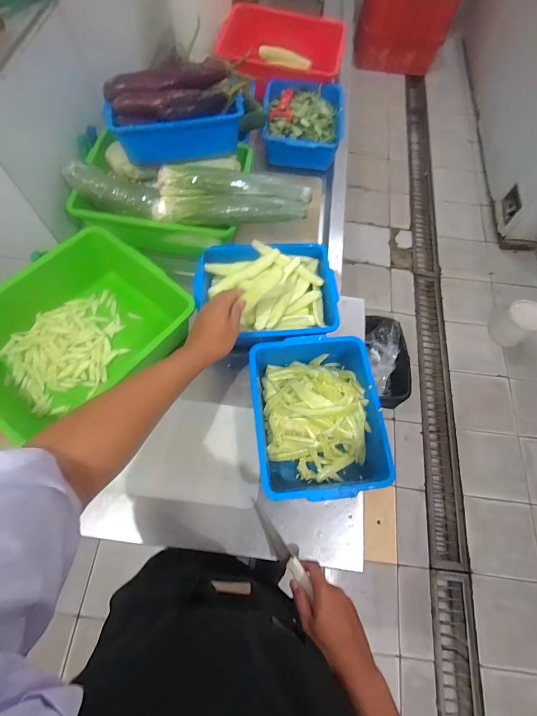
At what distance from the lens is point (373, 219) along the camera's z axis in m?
2.12

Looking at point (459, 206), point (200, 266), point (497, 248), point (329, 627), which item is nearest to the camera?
point (329, 627)

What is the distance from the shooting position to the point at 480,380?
175.8 cm

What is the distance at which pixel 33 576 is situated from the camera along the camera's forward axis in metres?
0.26

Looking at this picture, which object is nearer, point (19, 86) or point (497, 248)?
point (19, 86)

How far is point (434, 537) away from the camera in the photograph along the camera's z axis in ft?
4.87

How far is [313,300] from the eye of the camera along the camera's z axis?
2.536 ft

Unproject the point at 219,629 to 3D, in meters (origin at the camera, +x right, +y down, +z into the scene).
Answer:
(-0.060, 0.336, 0.425)

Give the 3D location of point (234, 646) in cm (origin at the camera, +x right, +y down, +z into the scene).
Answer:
(-4.1, 34.8, 41.3)

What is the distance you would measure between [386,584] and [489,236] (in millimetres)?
1961

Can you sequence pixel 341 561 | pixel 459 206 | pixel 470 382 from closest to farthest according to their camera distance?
1. pixel 341 561
2. pixel 470 382
3. pixel 459 206

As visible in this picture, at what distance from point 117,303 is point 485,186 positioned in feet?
7.57

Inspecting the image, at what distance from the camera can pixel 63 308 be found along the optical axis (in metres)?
0.77

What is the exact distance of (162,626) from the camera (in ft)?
1.38

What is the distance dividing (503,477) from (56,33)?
84.65 inches

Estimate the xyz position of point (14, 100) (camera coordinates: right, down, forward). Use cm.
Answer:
(-49.7, -50.3, 67.1)

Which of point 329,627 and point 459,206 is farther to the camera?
point 459,206

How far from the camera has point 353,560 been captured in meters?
0.64

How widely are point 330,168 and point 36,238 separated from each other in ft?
4.02

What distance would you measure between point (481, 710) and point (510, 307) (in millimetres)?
1664

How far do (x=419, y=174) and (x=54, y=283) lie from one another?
2.37 metres

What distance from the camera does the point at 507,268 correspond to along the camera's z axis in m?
2.09
